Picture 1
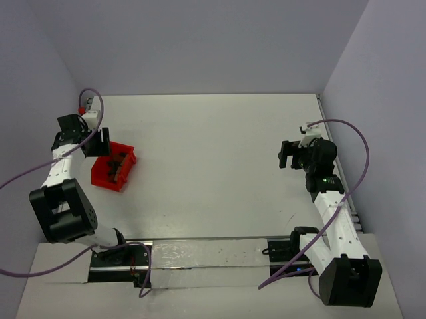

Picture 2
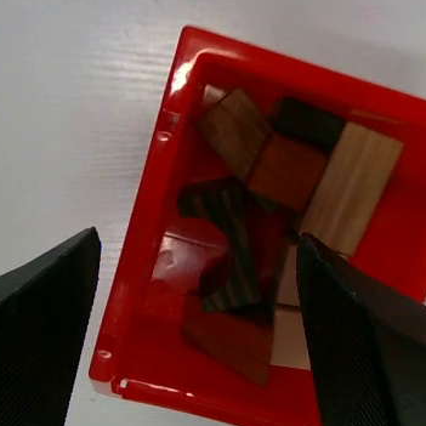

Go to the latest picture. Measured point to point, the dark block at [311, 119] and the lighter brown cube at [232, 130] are 0.038 meters apart.
